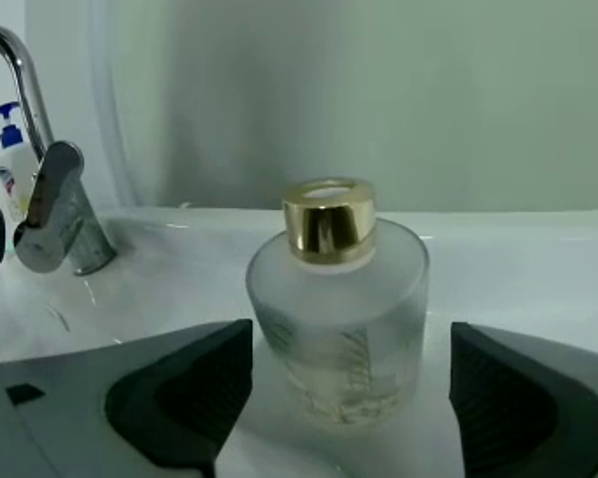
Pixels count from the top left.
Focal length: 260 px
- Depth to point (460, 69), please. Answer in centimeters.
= 18.8
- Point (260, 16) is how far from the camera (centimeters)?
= 24.3
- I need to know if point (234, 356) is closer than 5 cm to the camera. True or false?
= false
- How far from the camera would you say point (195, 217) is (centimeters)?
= 22.2
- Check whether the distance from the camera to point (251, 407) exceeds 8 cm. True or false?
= true
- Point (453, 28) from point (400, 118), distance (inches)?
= 4.1
